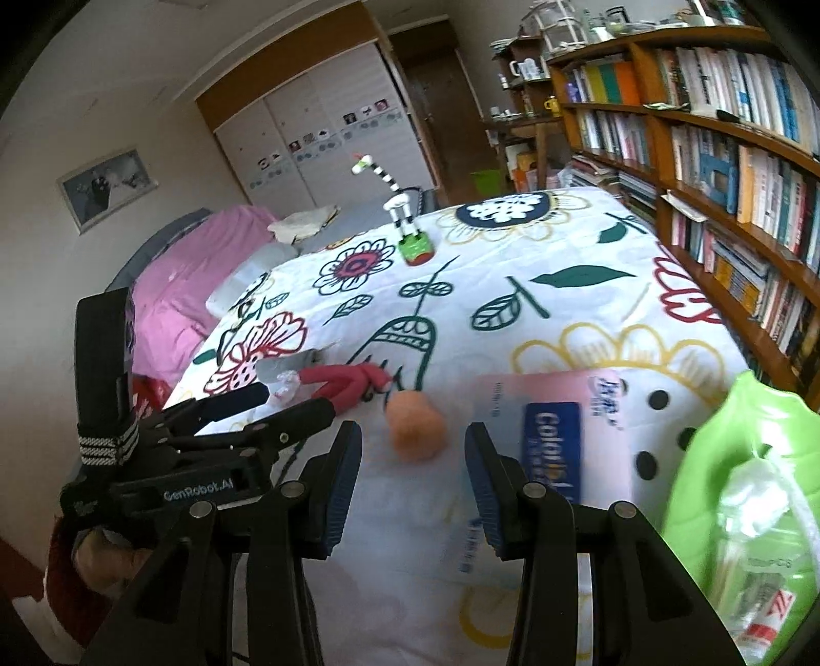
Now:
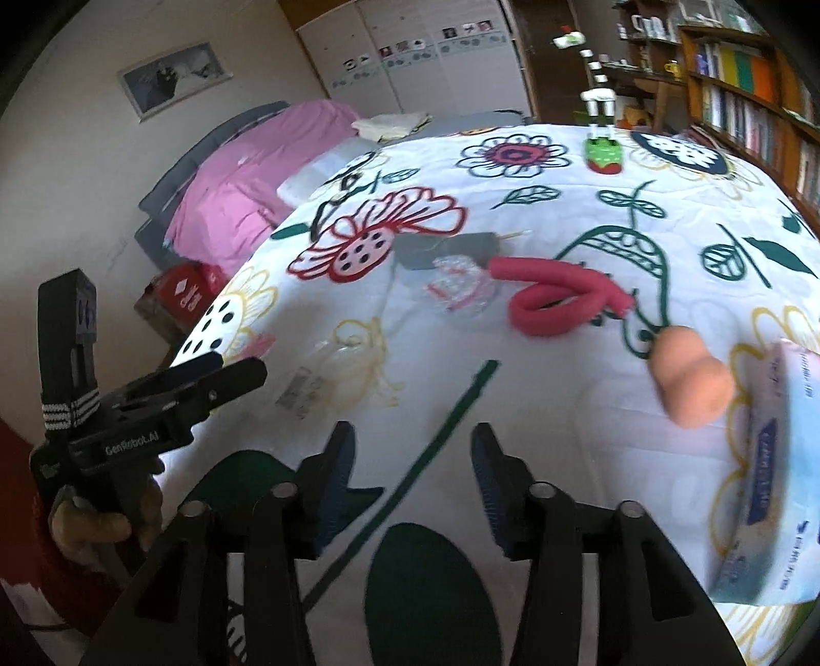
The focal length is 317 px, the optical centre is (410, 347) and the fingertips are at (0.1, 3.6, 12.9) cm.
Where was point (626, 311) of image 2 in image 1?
[388, 386]
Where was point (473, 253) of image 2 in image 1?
[296, 367]
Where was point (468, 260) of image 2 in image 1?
[293, 373]
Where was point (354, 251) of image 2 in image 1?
[242, 372]
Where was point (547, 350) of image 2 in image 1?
[332, 426]
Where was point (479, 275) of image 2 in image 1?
[299, 382]
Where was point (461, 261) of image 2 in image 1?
[290, 374]
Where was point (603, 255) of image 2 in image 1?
[386, 345]
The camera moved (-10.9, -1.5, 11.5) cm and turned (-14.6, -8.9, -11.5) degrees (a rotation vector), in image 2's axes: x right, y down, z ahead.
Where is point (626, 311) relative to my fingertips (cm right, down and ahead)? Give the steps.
Match in image 1: (388, 386)
Lens distortion: too large to triangulate
Estimated depth ≈ 15.6 cm
Right of the camera ≈ 12.8 cm
Down from the camera ≈ -2.2 cm
From the fingertips = (right, down, depth) - fingertips = (12.8, -2.2, 15.6) - (0.1, 3.6, 12.9) = (12.7, -5.8, 2.7) cm
Is that point where the fingertips would close? no
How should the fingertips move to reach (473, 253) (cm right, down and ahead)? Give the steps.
Match in image 1: (296, 367)
Lens distortion: too large to triangulate
Estimated depth ≈ 21.4 cm
Right of the camera ≈ 4.5 cm
Down from the camera ≈ -6.7 cm
From the fingertips = (right, down, depth) - fingertips = (4.5, -6.7, 21.4) - (0.1, 3.6, 12.9) = (4.4, -10.3, 8.5) cm
Is that point where the fingertips would close? no
